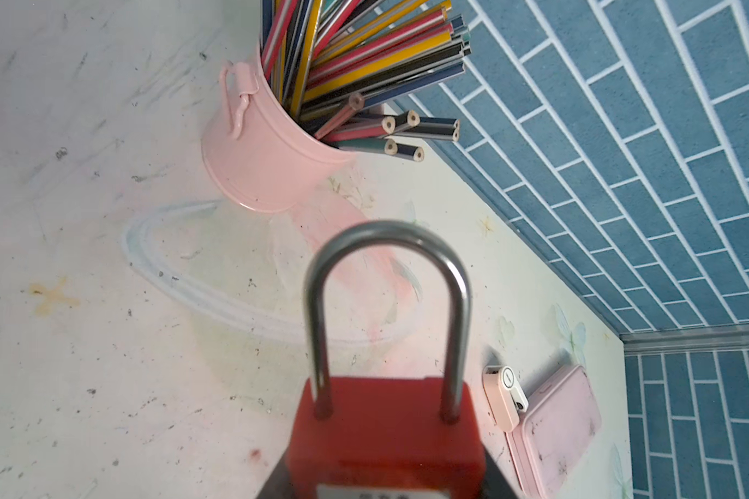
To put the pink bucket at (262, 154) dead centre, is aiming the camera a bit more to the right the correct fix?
no

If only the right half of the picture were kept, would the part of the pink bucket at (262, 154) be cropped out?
yes

